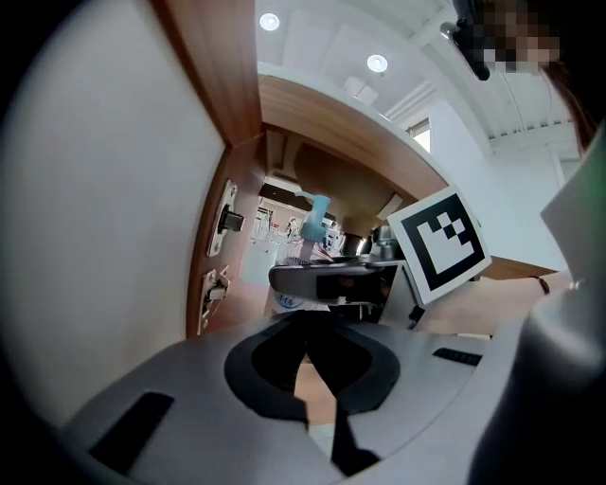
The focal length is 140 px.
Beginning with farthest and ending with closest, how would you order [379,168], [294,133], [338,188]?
[338,188] > [379,168] > [294,133]

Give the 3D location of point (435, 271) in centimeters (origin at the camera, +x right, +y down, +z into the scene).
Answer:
(8.7, 2.0, 7.5)

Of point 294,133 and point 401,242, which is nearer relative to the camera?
point 401,242

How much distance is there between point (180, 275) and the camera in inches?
2.80

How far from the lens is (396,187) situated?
15.9 cm

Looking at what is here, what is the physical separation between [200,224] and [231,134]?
0.062 meters

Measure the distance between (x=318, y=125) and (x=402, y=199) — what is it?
222 mm

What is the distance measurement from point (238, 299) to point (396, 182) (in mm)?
323

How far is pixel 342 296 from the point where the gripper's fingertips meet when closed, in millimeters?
25

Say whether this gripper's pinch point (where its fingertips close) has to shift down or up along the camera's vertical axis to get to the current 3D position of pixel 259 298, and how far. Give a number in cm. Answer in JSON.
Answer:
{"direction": "down", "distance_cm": 7.0}

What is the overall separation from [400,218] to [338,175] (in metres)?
0.179

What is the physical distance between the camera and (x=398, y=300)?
0.289ft

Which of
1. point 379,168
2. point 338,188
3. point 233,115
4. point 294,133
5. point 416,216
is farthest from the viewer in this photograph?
point 338,188

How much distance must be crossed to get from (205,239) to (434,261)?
0.158m

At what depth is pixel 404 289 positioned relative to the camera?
8.6 centimetres

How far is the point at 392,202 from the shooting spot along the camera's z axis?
0.249 m

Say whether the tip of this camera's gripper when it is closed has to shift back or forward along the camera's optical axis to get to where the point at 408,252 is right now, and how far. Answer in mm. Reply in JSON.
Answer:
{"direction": "back", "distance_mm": 26}

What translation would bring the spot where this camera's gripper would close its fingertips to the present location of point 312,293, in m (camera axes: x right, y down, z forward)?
(-0.001, -0.007, 0.012)

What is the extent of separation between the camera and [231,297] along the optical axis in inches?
9.87

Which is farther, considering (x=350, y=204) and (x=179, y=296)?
(x=350, y=204)

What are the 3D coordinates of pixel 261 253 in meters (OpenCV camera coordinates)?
(-0.449, 0.133, 1.469)

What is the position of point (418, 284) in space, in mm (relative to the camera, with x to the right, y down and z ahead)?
(76, 29, 78)

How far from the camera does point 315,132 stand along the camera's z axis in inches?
4.88

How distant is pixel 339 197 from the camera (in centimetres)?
26.9

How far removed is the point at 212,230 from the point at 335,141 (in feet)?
0.468

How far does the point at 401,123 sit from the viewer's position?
306.2cm

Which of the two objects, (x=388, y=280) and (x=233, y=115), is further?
(x=388, y=280)
